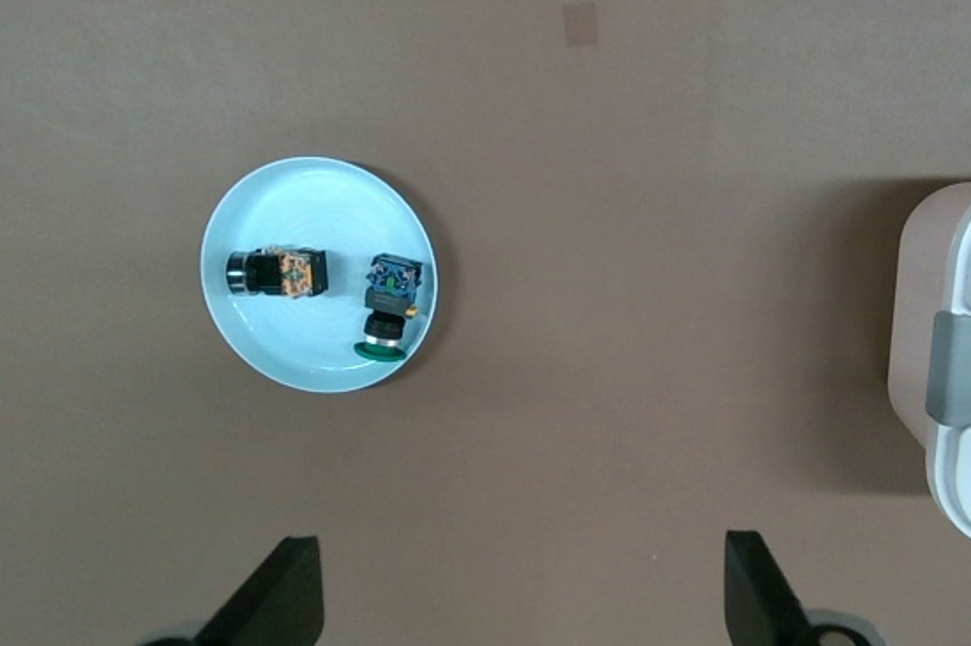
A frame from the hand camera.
Q1. Would a gripper entering from the left border of the photo reach the orange switch at column 274, row 272 sooner than one entering from the right border?
A1. yes

Q2. If the light blue plate at column 249, row 353 were pushed to the left in the image, would it end up nearer the photo's centre?
A2. no

